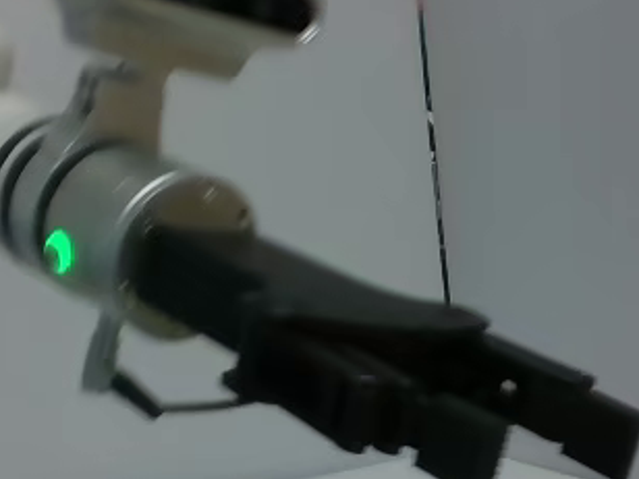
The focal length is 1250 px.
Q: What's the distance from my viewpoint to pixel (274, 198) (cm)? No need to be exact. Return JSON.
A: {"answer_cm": 94}
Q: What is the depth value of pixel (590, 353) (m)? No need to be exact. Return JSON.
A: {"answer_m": 0.85}
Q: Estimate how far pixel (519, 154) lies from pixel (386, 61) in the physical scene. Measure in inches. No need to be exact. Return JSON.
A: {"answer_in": 6}
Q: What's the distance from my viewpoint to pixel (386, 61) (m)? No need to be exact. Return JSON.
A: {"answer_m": 0.97}
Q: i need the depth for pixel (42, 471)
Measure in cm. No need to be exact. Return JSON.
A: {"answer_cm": 88}
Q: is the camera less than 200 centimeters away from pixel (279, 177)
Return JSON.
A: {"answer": true}
